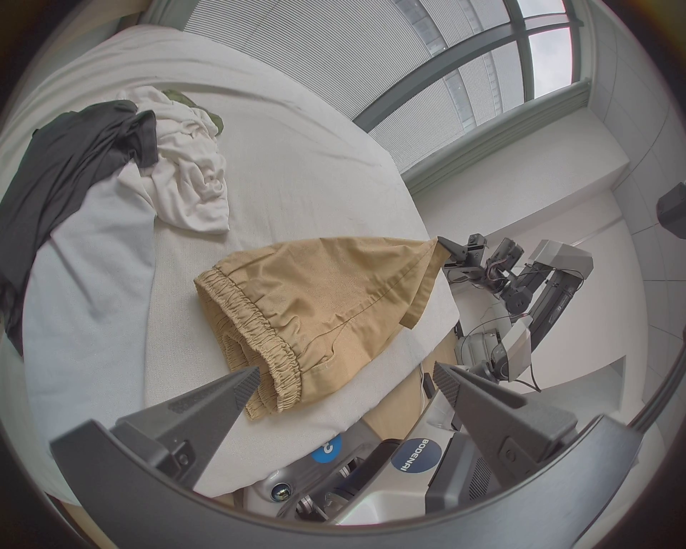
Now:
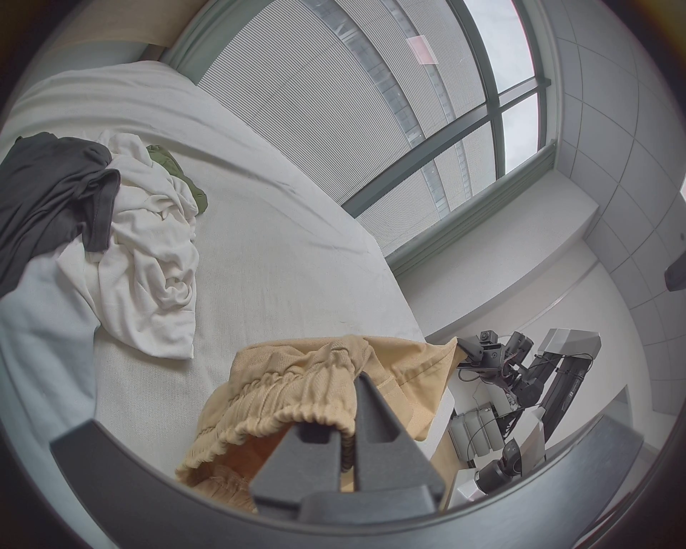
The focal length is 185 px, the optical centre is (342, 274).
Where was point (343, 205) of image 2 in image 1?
[356, 118]
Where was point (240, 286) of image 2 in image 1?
[260, 184]
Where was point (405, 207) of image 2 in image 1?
[423, 121]
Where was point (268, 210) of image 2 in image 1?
[277, 125]
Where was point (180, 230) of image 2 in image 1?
[208, 143]
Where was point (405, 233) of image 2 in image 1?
[423, 149]
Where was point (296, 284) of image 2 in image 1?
[307, 184]
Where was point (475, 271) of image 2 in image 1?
[495, 195]
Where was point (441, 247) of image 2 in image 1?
[461, 166]
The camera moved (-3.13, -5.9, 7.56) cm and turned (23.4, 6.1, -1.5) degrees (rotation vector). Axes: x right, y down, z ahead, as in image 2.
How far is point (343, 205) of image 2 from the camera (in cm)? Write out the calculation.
In image 1: (356, 118)
Lens distortion: too large to triangulate
Depth ≈ 150.8 cm
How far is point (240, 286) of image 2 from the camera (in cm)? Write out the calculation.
In image 1: (260, 184)
Lens distortion: too large to triangulate
Depth ≈ 27.1 cm
